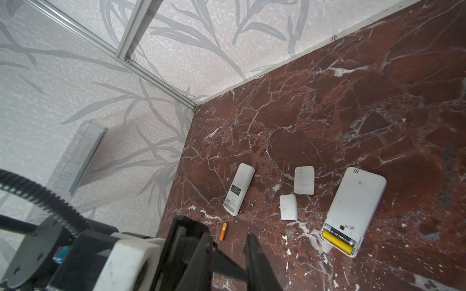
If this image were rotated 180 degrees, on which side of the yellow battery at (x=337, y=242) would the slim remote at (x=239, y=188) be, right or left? right
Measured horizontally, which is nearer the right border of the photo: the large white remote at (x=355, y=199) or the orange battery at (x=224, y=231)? the large white remote
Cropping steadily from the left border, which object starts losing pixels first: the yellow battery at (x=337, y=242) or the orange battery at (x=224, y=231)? the orange battery
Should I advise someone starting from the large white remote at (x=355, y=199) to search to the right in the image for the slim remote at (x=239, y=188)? no
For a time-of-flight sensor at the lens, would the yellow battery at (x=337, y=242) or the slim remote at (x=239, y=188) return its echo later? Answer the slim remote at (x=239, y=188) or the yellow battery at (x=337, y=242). the slim remote
